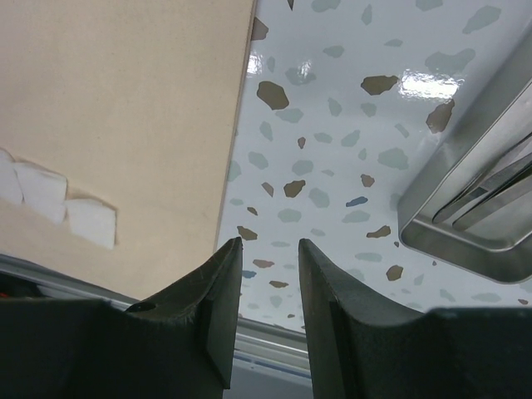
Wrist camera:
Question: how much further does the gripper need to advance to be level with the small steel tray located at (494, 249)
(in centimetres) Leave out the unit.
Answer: 4.0

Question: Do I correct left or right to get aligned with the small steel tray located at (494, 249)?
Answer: right

